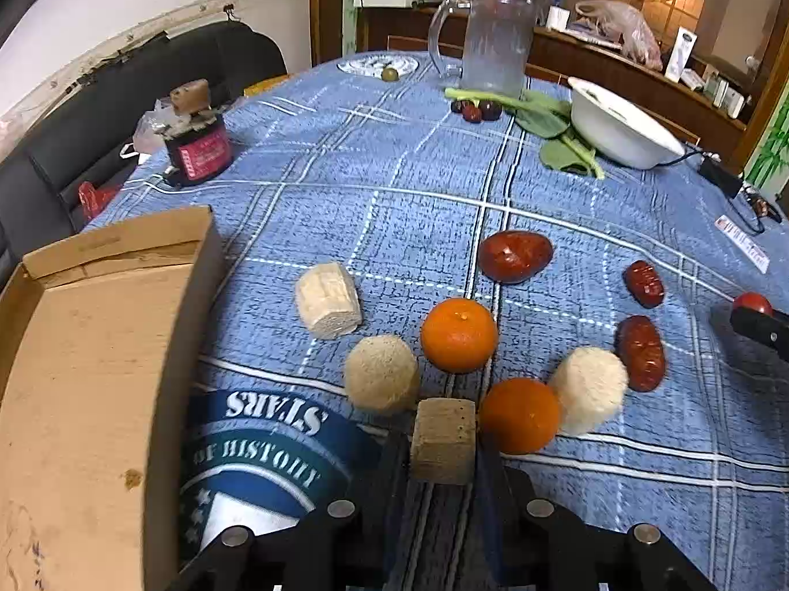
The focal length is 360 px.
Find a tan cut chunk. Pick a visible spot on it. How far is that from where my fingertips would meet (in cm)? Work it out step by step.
Where the fingertips would meet: pixel (438, 441), depth ≈ 13.1 cm
Tan cut chunk: pixel (445, 423), depth ≈ 11.1 cm
Forward = object depth − fingertip depth = 11.1 − 13.1 = -2.0 cm
Right of the fingertips ≈ 0.2 cm
Down from the fingertips ≈ -1.1 cm
Straight-line distance = √(forward² + right² + down²) = √((-2.0)² + 0.2² + (-1.1)²) = 2.3 cm
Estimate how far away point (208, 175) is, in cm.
23.2
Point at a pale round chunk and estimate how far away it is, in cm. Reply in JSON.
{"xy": [589, 381], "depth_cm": 13.4}
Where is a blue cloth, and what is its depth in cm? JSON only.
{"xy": [365, 173], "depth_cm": 24.1}
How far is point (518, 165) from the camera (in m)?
0.275
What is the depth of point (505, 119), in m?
0.336
